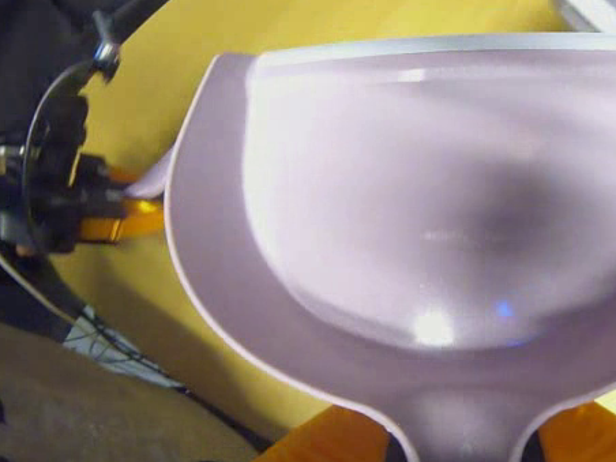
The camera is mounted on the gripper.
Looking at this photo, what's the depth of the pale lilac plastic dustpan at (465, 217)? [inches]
6.3 in

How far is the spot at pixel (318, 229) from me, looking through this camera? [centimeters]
18.4 cm

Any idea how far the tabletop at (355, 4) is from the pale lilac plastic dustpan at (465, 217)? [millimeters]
518 mm

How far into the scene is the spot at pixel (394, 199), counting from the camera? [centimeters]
17.3 cm

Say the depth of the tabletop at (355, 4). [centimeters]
54.0 cm

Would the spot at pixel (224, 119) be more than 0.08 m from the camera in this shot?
yes

